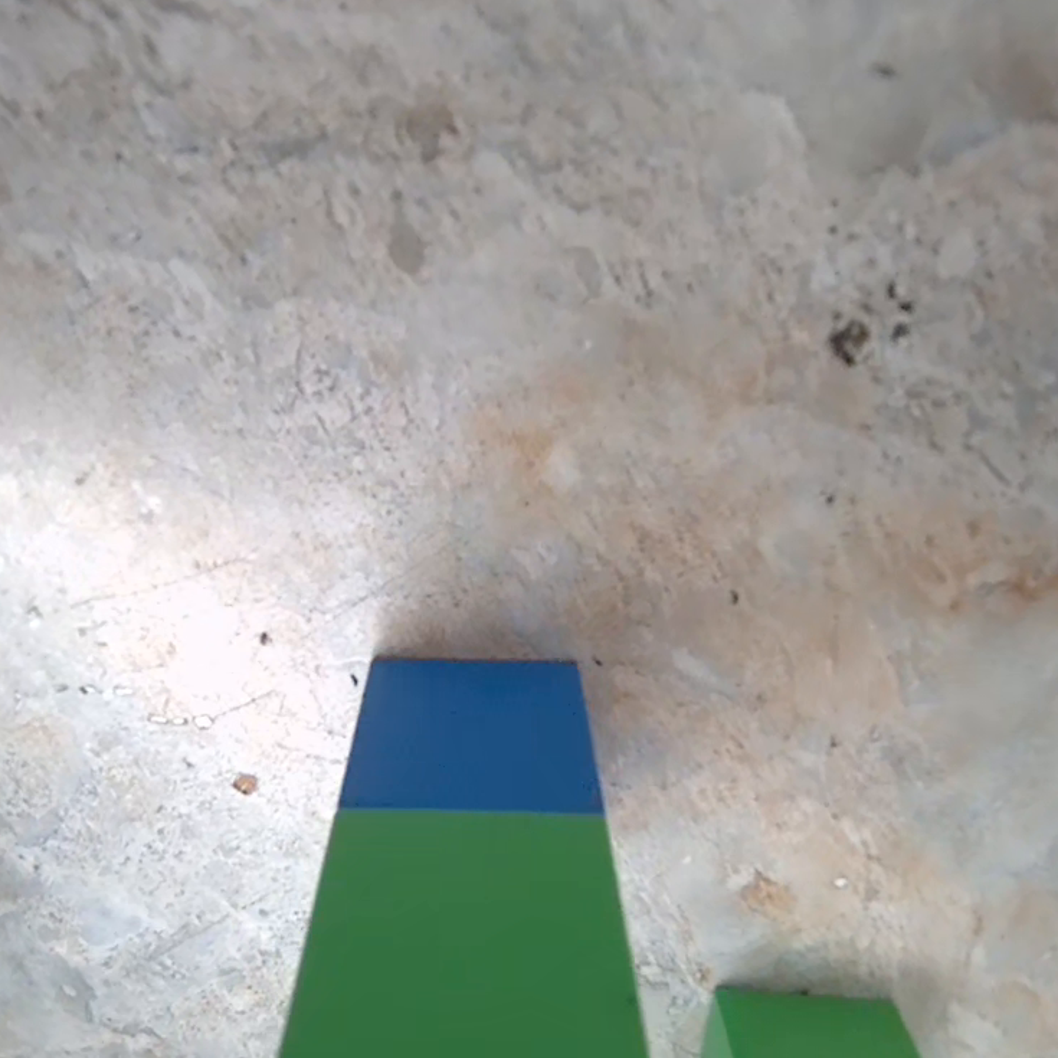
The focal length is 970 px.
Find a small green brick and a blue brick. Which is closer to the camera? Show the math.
Small green brick: pixel (465, 1002), depth ≈ 8.8 cm
Blue brick: pixel (472, 733), depth ≈ 12.8 cm
Depths: 8.8 < 12.8
Closer to the camera: small green brick
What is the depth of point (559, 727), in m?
0.130
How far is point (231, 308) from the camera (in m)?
0.131
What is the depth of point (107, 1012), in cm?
17.9
